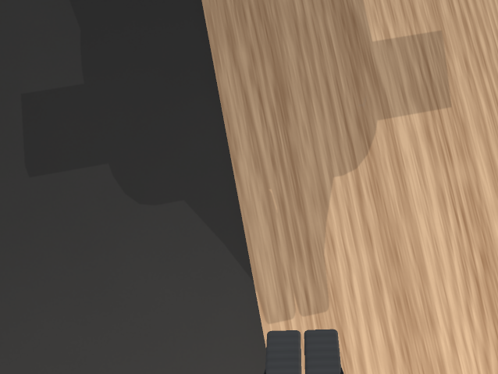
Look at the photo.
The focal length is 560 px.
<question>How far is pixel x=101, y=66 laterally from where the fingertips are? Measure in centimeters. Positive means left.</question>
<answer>6.2</answer>
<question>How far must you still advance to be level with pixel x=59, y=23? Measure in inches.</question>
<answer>2.6</answer>
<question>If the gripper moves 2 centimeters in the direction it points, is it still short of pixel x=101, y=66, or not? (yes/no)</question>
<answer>Yes.</answer>
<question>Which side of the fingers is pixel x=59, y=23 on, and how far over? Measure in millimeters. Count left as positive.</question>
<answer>75</answer>
